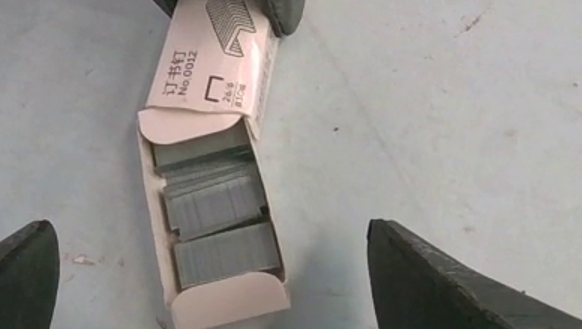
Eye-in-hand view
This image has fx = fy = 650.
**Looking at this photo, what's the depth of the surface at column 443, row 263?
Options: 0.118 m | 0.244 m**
0.118 m

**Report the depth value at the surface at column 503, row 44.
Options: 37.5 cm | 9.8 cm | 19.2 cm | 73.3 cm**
19.2 cm

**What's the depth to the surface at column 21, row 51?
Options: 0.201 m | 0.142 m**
0.201 m

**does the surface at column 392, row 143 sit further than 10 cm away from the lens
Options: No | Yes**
Yes

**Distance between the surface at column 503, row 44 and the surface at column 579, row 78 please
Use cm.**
2.2 cm.

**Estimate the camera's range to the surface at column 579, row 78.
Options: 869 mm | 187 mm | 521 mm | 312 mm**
187 mm

